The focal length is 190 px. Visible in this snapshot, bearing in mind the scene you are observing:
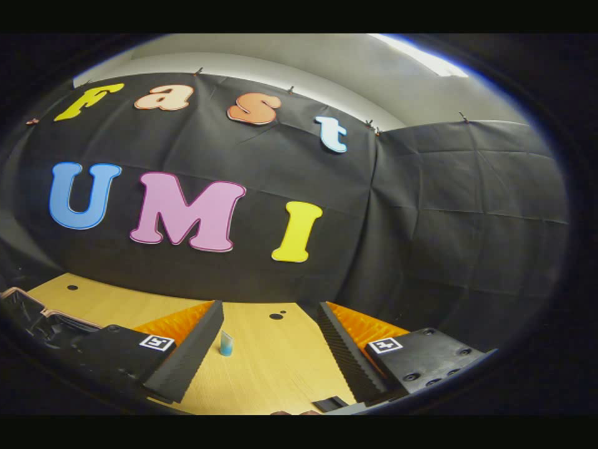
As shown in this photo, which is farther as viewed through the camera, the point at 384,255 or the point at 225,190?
the point at 384,255

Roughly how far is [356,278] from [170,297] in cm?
95.9

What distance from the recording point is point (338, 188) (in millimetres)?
875

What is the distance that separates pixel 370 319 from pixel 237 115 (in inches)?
32.26

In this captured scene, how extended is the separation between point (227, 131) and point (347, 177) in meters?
0.605

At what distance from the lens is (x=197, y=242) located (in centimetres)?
61.1

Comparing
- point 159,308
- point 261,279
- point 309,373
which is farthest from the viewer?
point 261,279

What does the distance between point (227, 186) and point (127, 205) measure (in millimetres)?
413

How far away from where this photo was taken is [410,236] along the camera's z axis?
875mm

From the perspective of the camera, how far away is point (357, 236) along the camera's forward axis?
98.6cm

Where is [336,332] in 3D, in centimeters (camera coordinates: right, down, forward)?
(2.6, 7.3, 9.4)

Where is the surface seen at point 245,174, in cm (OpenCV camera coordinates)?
(-19.1, -21.3, 66.1)

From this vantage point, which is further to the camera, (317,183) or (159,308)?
(317,183)

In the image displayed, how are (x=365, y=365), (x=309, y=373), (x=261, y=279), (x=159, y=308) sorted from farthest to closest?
(x=261, y=279) → (x=159, y=308) → (x=309, y=373) → (x=365, y=365)

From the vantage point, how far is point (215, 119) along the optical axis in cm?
56.6

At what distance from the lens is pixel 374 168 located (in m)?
1.016

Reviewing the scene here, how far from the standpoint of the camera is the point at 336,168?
856 mm

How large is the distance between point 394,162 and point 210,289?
1.229m

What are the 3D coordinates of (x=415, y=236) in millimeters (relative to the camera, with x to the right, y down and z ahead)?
(640, 51, 858)

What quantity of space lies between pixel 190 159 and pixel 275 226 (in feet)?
1.462

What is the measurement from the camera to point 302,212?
799 millimetres

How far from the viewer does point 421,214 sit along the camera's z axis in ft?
2.782

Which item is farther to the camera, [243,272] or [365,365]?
[243,272]
